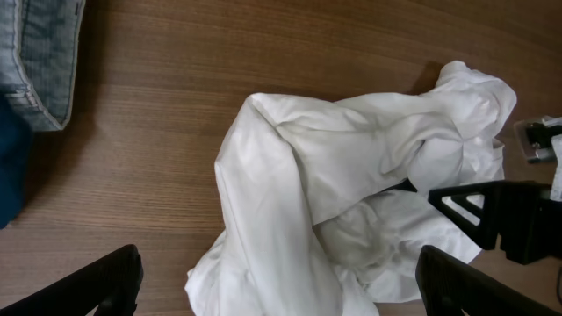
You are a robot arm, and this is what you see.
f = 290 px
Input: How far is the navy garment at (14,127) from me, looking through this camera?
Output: Depth: 196 mm.
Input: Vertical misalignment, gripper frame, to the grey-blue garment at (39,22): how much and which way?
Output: 71 mm up relative to the gripper axis.
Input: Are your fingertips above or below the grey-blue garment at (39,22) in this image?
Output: In the image, the fingertips are below the grey-blue garment at (39,22).
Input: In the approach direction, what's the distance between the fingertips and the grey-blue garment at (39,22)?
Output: Approximately 181 mm.
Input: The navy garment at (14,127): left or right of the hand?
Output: From what I can see, left.
